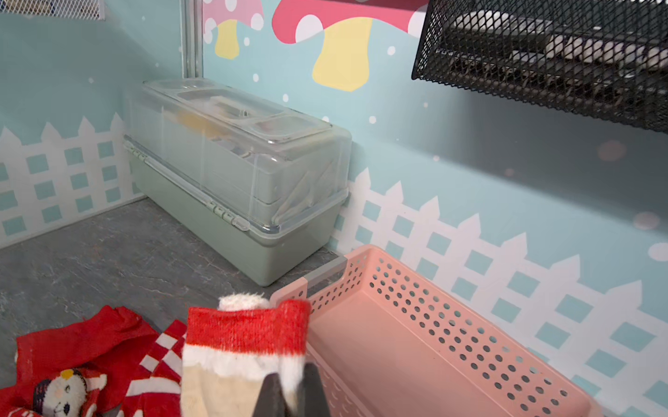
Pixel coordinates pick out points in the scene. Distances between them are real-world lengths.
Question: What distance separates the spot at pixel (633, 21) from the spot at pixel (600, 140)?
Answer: Approximately 20.4 cm.

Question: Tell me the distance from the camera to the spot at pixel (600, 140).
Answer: Approximately 42.9 cm.

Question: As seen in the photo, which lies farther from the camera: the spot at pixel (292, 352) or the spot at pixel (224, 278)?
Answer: The spot at pixel (224, 278).

